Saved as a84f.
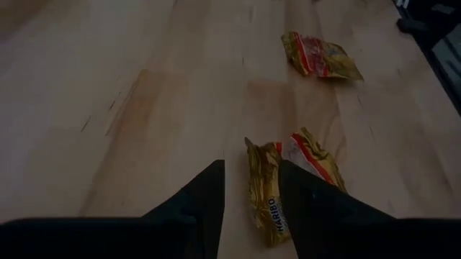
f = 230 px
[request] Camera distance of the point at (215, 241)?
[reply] Approximately 8.3 cm
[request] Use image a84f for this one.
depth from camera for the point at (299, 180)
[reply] Approximately 8.3 cm
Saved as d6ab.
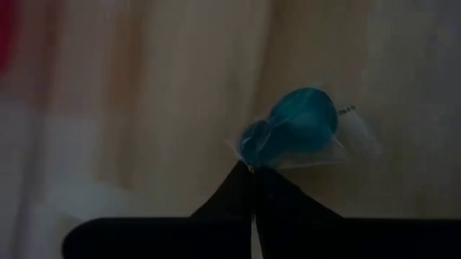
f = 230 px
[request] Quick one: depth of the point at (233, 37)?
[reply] Approximately 12.5 cm
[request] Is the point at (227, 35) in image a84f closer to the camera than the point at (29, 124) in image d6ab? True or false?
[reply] False
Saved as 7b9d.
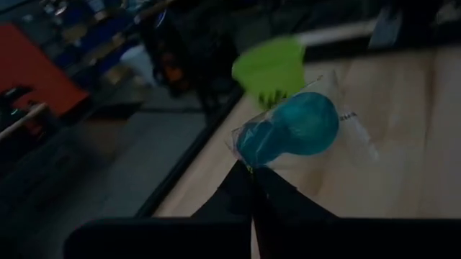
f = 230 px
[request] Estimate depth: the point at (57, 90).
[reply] Approximately 382.4 cm
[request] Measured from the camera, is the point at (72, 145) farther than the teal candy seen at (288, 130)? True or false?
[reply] True
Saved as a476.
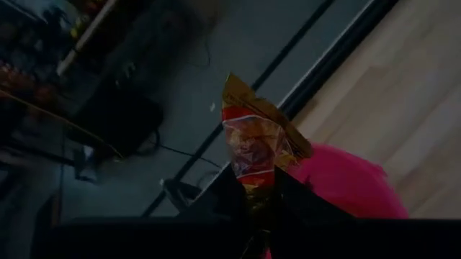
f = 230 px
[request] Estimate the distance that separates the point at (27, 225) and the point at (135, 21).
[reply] Approximately 317.2 cm
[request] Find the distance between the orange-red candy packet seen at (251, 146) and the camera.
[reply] Approximately 8.4 cm
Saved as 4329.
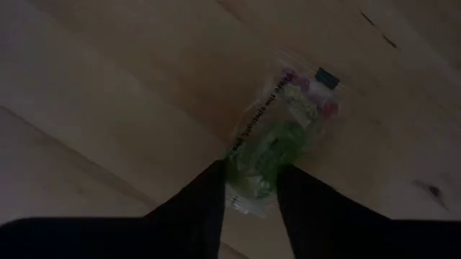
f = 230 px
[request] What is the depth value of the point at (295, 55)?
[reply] Approximately 11.2 cm
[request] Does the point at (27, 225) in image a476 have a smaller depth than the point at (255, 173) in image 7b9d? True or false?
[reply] False
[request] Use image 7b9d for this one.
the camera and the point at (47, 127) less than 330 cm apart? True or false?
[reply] True
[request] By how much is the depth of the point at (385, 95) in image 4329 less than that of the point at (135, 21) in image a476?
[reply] 232.2 cm
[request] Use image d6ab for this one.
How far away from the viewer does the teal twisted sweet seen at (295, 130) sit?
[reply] Approximately 10.3 cm
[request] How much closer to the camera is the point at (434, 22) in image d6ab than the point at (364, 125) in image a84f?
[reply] 12.4 cm
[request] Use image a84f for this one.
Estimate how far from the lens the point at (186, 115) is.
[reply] Approximately 18.9 cm
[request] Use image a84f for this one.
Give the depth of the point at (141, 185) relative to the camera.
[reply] Approximately 15.1 cm
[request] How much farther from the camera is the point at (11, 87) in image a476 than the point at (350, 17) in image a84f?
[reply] 187.5 cm
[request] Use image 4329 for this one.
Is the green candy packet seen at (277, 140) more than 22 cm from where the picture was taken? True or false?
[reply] False
